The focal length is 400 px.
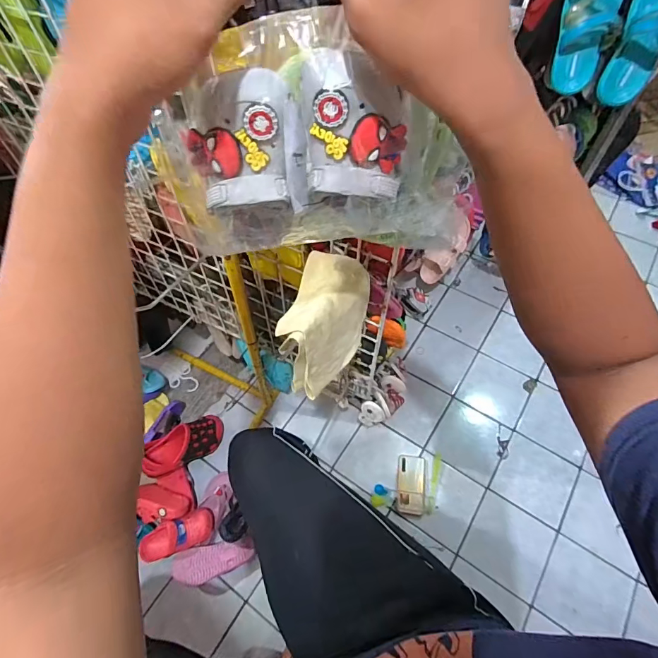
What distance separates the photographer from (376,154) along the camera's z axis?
0.284 meters

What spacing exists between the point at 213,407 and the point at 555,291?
1.136 m

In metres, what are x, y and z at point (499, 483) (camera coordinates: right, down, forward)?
(0.477, 0.433, 1.107)

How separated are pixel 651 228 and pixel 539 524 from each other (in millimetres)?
1273

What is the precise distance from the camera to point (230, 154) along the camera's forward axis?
0.287 metres

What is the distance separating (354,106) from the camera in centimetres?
26.7

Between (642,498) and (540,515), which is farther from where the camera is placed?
(540,515)

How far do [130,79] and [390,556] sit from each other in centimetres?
57.9

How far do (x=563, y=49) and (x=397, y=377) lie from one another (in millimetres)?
707

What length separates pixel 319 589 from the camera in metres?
0.512

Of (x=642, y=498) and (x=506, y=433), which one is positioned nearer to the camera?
(x=642, y=498)

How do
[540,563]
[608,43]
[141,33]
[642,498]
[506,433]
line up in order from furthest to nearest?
[506,433] → [540,563] → [608,43] → [642,498] → [141,33]

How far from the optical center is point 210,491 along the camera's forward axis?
1.102m

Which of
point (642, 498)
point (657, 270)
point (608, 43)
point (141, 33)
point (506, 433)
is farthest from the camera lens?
point (657, 270)

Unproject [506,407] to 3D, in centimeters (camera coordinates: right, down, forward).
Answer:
(55.3, 24.5, 123.3)

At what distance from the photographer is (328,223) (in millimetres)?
355

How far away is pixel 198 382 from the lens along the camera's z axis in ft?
4.173

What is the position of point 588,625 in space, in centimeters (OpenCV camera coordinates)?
(60.4, 69.1, 92.1)

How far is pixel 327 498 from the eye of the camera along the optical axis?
593 millimetres

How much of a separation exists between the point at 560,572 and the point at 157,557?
99.8cm

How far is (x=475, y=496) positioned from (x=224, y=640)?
0.727 meters

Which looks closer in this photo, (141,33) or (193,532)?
(141,33)

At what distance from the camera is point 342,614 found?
49.3 centimetres
